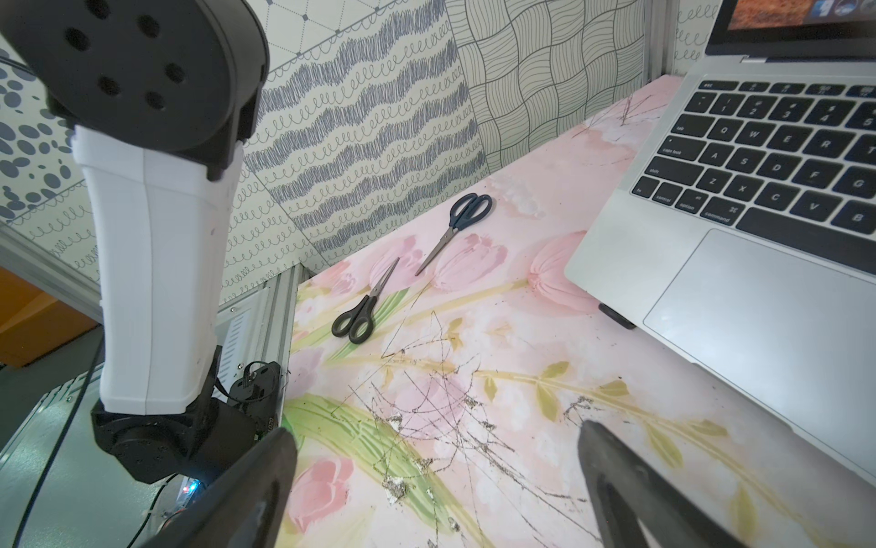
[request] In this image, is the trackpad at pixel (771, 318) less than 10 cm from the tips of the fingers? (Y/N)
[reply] N
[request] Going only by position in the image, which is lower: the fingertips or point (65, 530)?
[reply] point (65, 530)
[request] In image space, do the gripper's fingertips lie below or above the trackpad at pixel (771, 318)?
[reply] below
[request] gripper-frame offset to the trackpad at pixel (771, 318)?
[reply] right by 22.1 cm, down by 3.0 cm and forward by 10.6 cm
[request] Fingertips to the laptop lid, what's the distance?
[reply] approximately 35.9 cm
